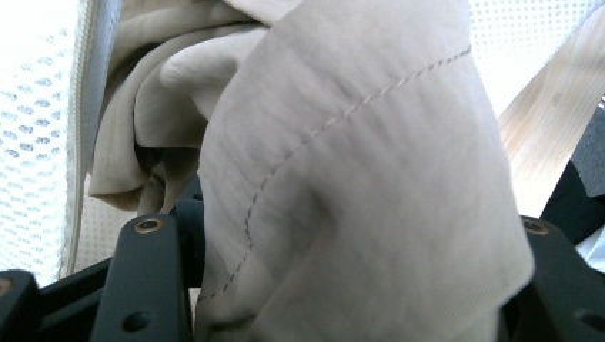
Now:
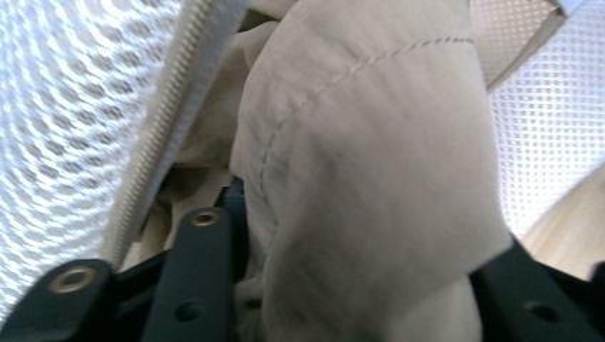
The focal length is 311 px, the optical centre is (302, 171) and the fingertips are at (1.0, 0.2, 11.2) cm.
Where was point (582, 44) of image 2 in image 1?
out of view
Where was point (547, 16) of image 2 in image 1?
out of view
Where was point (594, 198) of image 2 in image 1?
[548, 111]
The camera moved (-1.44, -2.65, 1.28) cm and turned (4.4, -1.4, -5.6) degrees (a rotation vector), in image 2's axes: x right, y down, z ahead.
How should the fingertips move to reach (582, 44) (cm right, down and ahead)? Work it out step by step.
Same point in image 1: out of view, so can't triangulate
Estimated depth ≈ 16.1 cm
Right of the camera = (x - centre x) · depth / focal length = (582 - 302) · 16.1 / 311 = 14.5 cm
Down from the camera = (y - centre y) · depth / focal length = (44 - 171) · 16.1 / 311 = -6.6 cm
From the fingertips = (right, down, depth) - fingertips = (14.5, -6.6, 16.1) - (1.0, 0.2, 11.2) = (13.5, -6.8, 4.9) cm
Between the fingers? no
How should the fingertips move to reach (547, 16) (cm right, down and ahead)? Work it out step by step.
Same point in image 1: out of view, so can't triangulate
Estimated depth ≈ 16.0 cm
Right of the camera ≈ 12.7 cm
Down from the camera ≈ -8.1 cm
From the fingertips = (right, down, depth) - fingertips = (12.7, -8.1, 16.0) - (1.0, 0.2, 11.2) = (11.7, -8.3, 4.8) cm
Between the fingers? no
